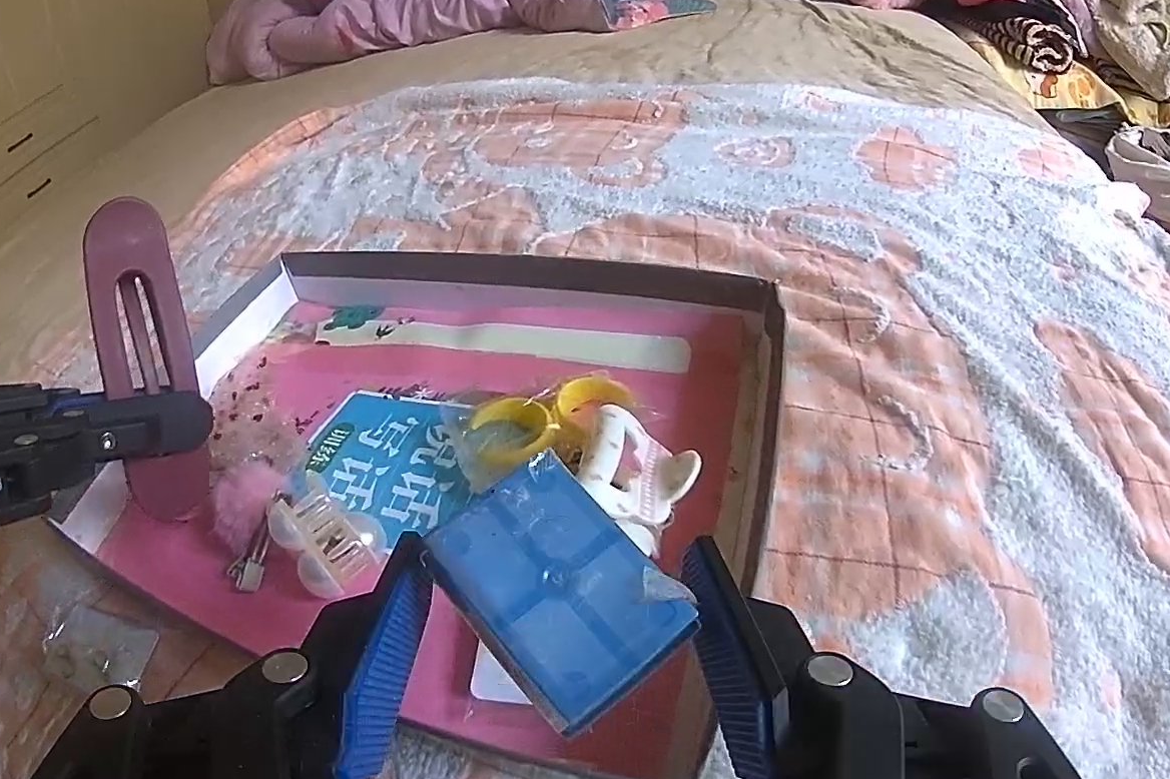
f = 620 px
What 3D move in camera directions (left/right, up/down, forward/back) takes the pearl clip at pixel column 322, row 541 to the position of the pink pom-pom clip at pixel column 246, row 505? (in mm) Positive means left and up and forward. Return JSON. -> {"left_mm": 38, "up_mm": 9, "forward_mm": 14}
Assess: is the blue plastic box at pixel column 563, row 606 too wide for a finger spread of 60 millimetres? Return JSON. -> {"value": false}
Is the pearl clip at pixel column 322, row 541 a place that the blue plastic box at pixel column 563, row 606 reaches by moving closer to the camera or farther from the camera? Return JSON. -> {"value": "farther"}
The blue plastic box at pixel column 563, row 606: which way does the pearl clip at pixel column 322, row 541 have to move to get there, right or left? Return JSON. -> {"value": "right"}
